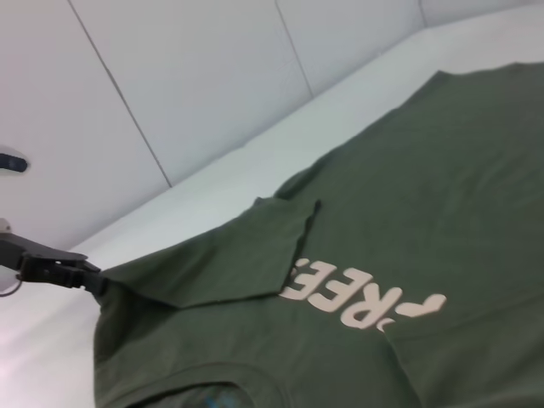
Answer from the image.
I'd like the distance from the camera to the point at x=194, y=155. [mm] 1013 mm.
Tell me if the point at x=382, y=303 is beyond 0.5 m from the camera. No.
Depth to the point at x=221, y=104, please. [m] 1.030 m.
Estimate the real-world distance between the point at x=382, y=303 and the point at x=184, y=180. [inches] 25.7 in.
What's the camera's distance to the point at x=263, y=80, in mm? 1075 mm.
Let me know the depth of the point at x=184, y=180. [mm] 985 mm.
